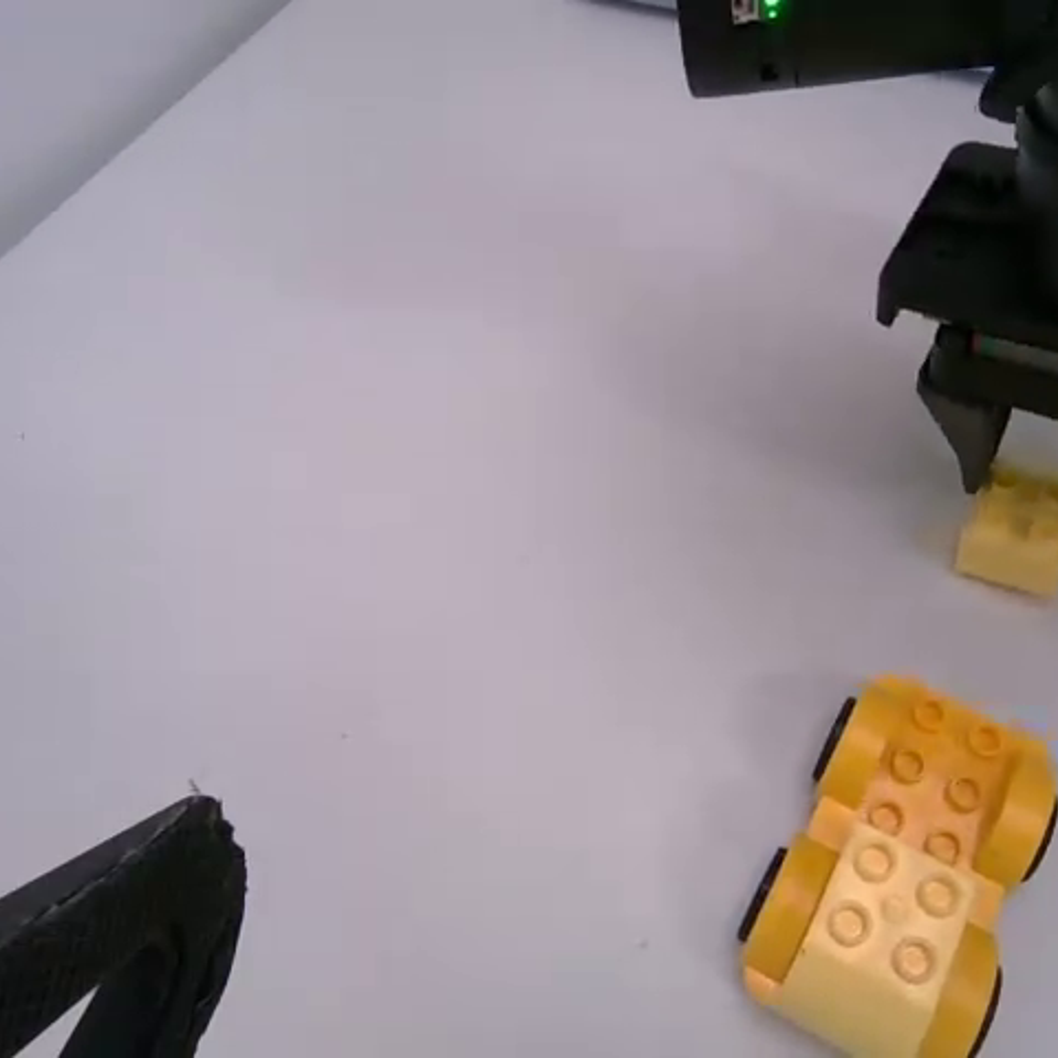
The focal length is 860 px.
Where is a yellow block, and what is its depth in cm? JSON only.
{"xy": [1017, 547], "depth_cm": 26.8}
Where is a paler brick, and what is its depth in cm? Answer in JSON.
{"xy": [869, 942], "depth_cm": 19.8}
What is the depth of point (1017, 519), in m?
0.271
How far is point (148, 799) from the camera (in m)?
0.265
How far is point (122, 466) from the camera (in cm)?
33.0
